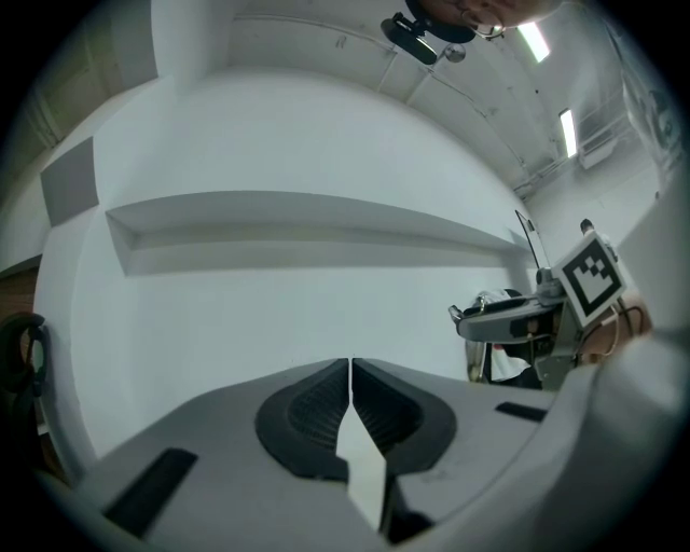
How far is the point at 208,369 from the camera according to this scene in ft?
1.059

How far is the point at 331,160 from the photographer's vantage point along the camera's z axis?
1.528ft

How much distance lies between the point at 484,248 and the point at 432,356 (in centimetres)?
98.0

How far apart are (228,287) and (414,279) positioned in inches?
26.27

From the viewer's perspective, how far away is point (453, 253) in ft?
2.648

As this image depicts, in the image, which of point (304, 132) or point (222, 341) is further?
point (304, 132)

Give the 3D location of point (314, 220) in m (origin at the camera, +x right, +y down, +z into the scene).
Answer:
(-0.106, -0.185, 0.522)

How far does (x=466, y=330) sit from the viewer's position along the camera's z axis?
17.1 cm

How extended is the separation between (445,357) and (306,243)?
724mm

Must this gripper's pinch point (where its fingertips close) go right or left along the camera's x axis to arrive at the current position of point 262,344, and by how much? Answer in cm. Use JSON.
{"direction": "left", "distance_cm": 23.7}

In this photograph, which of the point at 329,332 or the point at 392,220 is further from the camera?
the point at 392,220

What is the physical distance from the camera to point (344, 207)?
476 millimetres

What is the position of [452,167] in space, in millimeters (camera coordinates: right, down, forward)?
(711, -725, 856)

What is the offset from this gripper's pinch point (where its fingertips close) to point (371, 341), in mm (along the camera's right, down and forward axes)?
(74, 161, 395)

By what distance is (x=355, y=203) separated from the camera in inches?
18.18

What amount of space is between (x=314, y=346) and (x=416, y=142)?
3.904ft

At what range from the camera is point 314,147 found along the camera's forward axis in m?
0.463

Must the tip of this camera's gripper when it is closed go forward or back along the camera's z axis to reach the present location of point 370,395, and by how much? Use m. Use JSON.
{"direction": "back", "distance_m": 0.027}

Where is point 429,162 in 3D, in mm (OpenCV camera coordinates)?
(461, -628, 733)

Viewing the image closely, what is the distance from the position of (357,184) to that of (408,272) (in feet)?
1.281

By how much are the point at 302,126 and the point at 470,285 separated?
1.116 metres

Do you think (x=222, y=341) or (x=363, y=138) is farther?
(x=363, y=138)

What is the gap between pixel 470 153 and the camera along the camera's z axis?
1.334 m

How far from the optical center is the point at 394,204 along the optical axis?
0.495m

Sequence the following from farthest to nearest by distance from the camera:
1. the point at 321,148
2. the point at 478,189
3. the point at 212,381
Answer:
the point at 478,189, the point at 321,148, the point at 212,381

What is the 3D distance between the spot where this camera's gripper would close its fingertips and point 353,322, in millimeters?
406

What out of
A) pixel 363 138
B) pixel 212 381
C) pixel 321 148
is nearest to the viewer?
pixel 212 381
